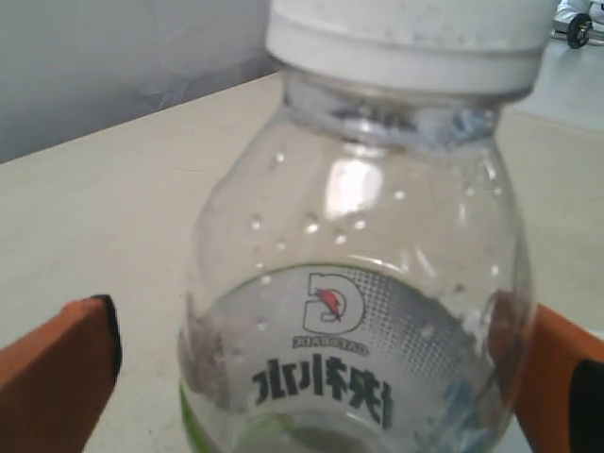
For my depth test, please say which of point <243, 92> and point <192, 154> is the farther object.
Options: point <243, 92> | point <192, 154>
point <243, 92>
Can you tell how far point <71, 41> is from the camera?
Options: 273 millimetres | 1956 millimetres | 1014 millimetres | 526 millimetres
526 millimetres
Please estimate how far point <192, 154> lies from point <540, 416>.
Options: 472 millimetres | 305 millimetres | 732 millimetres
472 millimetres
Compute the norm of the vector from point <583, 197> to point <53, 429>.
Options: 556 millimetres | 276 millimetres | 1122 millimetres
556 millimetres
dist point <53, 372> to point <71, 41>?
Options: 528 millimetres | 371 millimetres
528 millimetres
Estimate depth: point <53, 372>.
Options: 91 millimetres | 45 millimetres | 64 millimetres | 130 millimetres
91 millimetres
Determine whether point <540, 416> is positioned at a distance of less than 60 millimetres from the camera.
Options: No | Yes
No
